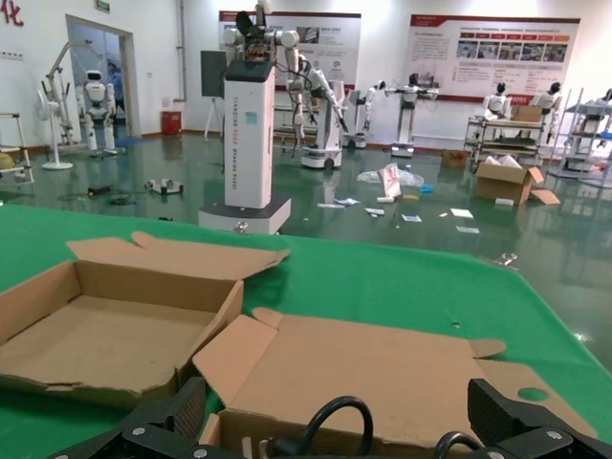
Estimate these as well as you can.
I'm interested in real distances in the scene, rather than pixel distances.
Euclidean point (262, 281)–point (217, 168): 15.7 ft
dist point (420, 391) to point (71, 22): 21.8 ft
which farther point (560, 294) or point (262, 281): Point (560, 294)
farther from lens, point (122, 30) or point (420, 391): Point (122, 30)
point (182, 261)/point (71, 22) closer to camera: Point (182, 261)
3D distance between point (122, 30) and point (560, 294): 22.1 ft
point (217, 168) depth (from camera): 16.9 ft
